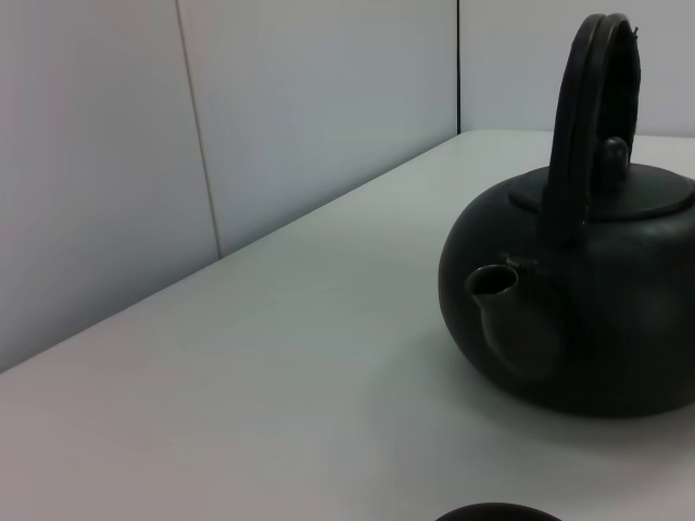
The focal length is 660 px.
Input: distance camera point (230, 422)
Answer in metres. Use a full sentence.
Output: Point (230, 422) lies at roughly 0.302 metres from the camera.
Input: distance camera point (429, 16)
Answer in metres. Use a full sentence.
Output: Point (429, 16) lies at roughly 0.681 metres from the camera.
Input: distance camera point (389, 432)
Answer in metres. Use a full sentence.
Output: Point (389, 432) lies at roughly 0.285 metres from the camera.
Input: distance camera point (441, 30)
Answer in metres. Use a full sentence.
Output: Point (441, 30) lies at roughly 0.708 metres from the camera.
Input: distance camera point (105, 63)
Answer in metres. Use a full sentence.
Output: Point (105, 63) lies at roughly 0.388 metres from the camera.
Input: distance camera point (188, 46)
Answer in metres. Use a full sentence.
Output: Point (188, 46) lies at roughly 0.434 metres from the camera.
